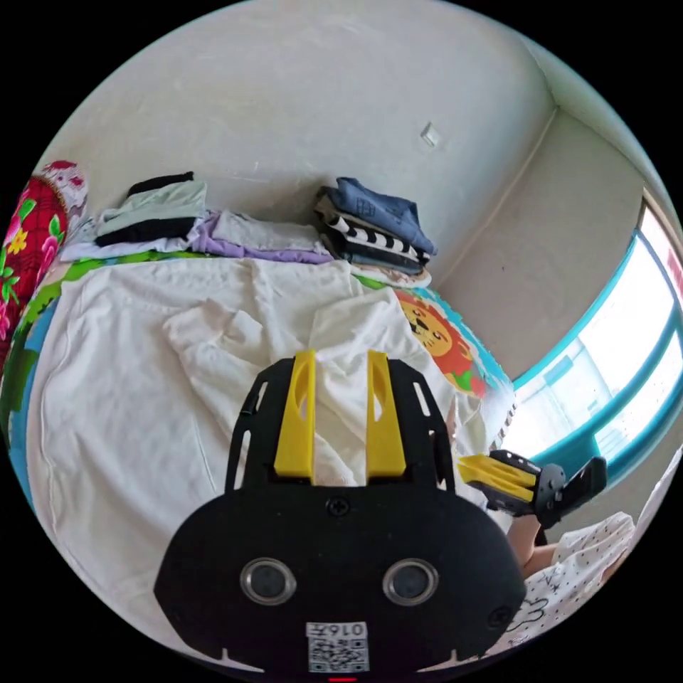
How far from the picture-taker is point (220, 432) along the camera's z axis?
187mm

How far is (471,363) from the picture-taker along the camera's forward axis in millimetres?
595

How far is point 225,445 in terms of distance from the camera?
18.2 centimetres

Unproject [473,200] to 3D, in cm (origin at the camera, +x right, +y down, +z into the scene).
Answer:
(94.3, -108.6, 104.2)

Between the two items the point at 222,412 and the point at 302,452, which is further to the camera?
the point at 222,412

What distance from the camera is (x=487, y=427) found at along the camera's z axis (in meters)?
0.416

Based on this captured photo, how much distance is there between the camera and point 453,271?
5.327 feet

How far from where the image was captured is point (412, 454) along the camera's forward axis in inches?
2.52

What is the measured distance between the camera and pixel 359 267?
26.15 inches

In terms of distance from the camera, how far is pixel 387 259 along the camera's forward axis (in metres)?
0.665

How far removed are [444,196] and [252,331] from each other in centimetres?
136.8

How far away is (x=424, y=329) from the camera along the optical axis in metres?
0.604

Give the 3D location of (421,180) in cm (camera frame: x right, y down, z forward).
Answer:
(41.4, -90.6, 80.6)

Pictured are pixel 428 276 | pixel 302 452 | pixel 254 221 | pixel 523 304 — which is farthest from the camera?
pixel 523 304

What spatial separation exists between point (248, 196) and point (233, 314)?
65.8 cm

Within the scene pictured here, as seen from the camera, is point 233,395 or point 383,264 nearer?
point 233,395

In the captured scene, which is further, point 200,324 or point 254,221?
point 254,221

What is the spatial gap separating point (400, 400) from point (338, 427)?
0.179 meters

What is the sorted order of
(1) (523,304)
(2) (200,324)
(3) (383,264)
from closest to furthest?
(2) (200,324) → (3) (383,264) → (1) (523,304)

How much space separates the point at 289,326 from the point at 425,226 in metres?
1.239

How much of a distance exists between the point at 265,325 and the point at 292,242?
363mm

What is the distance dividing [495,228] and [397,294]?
149.0cm

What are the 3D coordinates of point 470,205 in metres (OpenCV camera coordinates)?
(0.930, -1.053, 1.080)
